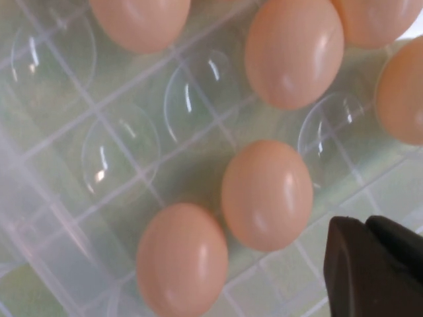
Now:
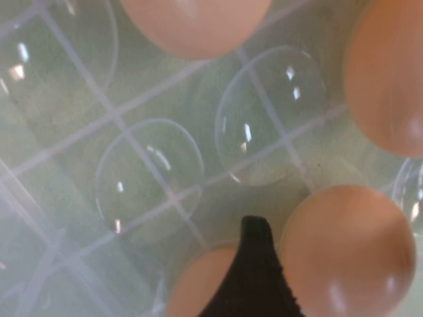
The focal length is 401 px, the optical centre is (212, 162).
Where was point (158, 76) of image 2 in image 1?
[125, 81]
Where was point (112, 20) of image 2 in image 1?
[92, 45]
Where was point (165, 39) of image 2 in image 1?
[121, 38]
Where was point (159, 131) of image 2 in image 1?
[127, 120]
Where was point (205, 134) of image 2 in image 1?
[160, 120]
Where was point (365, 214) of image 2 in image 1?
[268, 150]
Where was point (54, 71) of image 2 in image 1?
[53, 81]
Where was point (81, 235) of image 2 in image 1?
[72, 206]
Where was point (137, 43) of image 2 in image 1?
[109, 60]
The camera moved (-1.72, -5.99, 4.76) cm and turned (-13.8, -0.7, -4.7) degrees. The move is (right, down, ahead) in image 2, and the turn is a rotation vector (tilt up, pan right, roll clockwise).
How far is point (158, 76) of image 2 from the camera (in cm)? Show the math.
Match in image 1: (125, 81)
Lens distortion: small
With the camera's turn undone = (125, 81) rotated by (13.8, 0.7, 4.7) degrees = (135, -34)
Disparity in y = -34 - 76 = -110 px
Pixels from centre = -34 - 162 = -196 px
Depth = (focal length * move down - pixels from centre * move ahead) / disparity = (401 * (-5.99) - (-196) * 4.76) / (-110) = (-2401.99 - (-932.96)) / (-110) = -1469.03 / (-110) = 13.4 cm
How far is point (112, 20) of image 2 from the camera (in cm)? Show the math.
Match in image 1: (92, 45)
Lens distortion: small
With the camera's turn undone = (92, 45) rotated by (13.8, 0.7, 4.7) degrees = (100, -80)
Disparity in y = -80 - 20 = -100 px
Pixels from centre = -80 - 162 = -242 px
Depth = (focal length * move down - pixels from centre * move ahead) / disparity = (401 * (-5.99) - (-242) * 4.76) / (-100) = (-2401.99 - (-1151.92)) / (-100) = -1250.07 / (-100) = 12.5 cm
